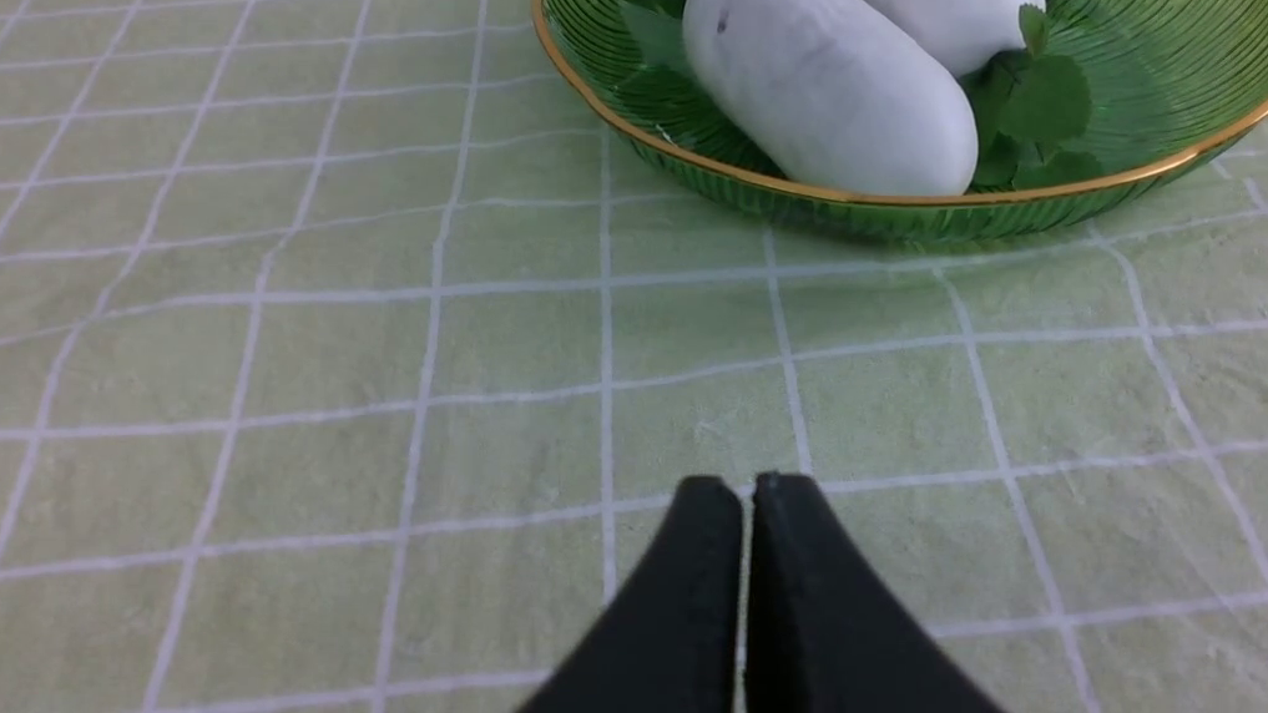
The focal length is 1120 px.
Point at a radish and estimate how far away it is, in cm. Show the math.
Location: (824, 82)
Endpoints: (769, 155), (888, 19)
Apparent size = sqrt((888 - 769)**2 + (155 - 19)**2) = 181 px
Actual size ~ 5.3 cm
Distance = focal length * actual size / apparent size = 1120 * 5.3 / 181 = 32.8 cm
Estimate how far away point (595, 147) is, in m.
0.374
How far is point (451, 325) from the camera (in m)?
0.311
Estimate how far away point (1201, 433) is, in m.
0.276
